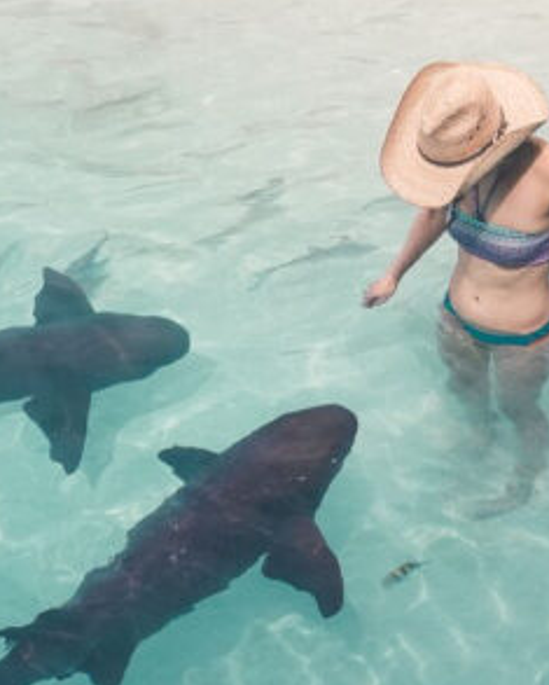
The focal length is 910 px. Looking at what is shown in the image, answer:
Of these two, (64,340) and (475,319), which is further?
(64,340)

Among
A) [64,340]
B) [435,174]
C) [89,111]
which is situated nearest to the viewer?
[435,174]

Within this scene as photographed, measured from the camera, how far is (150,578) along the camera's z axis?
5.42 meters

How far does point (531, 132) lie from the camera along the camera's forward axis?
4.65m

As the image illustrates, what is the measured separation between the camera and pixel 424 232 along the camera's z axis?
5.65m

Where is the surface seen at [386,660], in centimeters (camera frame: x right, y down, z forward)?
(74, 210, 590)

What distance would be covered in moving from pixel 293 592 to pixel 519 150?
129 inches

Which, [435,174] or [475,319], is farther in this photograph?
[475,319]

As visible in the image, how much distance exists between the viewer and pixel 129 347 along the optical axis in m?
7.40

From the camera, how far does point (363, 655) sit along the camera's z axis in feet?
19.5

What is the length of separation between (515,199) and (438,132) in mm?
702

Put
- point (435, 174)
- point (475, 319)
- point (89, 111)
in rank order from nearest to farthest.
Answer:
point (435, 174) → point (475, 319) → point (89, 111)

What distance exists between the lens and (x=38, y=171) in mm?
10422

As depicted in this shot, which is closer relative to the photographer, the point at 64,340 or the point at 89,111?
the point at 64,340

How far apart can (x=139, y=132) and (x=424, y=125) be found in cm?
705

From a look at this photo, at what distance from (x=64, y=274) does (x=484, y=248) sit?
4.50m

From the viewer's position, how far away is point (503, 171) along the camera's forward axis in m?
4.96

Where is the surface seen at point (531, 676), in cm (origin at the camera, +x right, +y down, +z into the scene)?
(166, 216, 579)

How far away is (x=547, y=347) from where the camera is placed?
224 inches

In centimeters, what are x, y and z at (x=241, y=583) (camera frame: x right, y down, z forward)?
(-23, 171, 635)

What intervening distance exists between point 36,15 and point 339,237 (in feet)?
23.5

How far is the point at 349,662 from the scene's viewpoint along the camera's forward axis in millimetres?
5907

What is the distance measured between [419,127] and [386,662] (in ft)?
11.1
